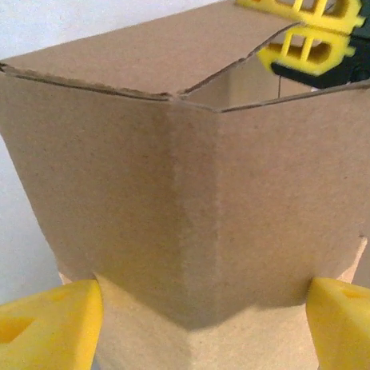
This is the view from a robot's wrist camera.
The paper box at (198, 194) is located 2.0 in from the end effector's fingertips.
